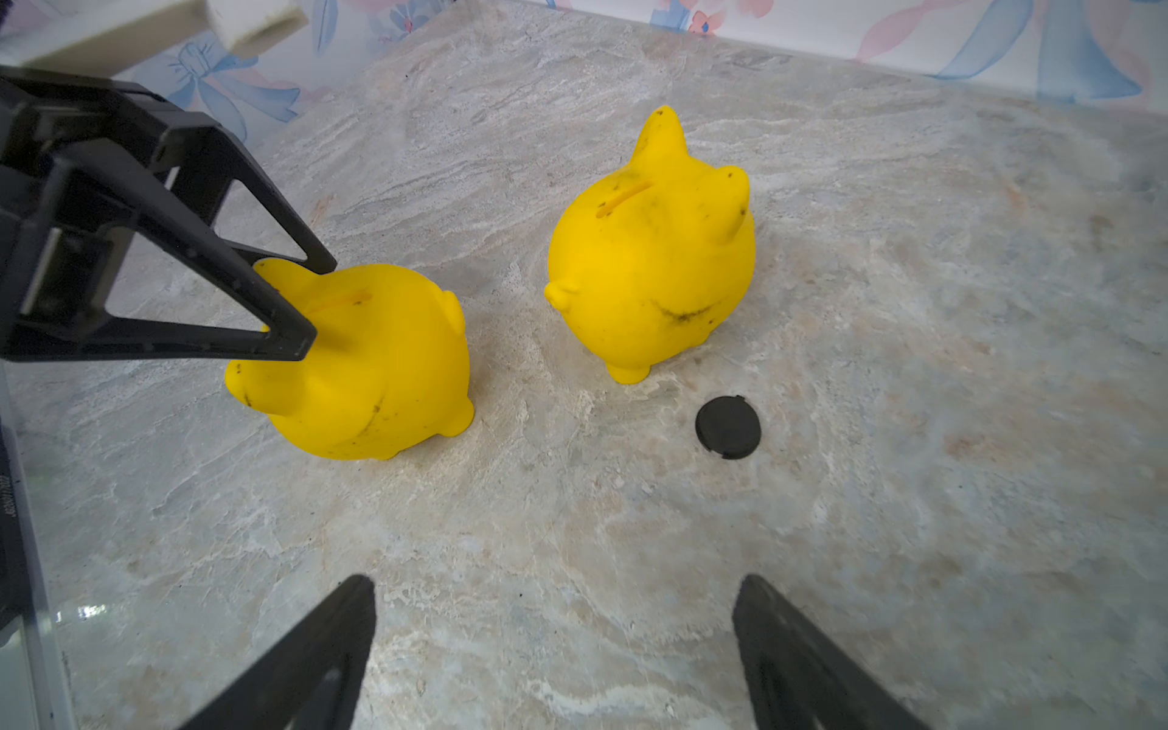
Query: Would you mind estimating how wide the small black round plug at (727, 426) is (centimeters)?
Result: 3.7 cm
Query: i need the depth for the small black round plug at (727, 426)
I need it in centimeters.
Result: 23.8 cm
